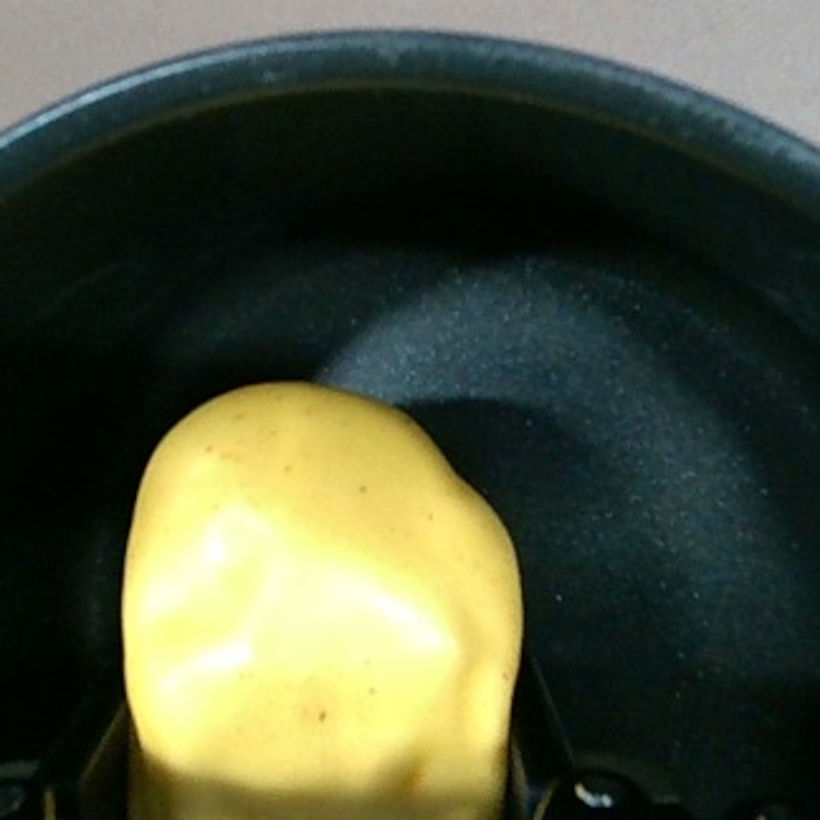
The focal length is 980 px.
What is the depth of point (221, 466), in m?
0.13
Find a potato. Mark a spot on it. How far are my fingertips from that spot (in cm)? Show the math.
Where the fingertips would meet: at (321, 704), depth ~ 16.4 cm
Potato: at (320, 664), depth ~ 12.5 cm
Ahead = object depth - fingertip depth = 12.5 - 16.4 = -3.9 cm
Right of the fingertips ~ 0.2 cm
Down from the fingertips ~ -1.9 cm
Total distance = sqrt(ahead**2 + right**2 + down**2) = sqrt((-3.9)**2 + 0.2**2 + (-1.9)**2) = 4.3 cm
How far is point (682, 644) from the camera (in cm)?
16.8
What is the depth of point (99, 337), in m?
0.16
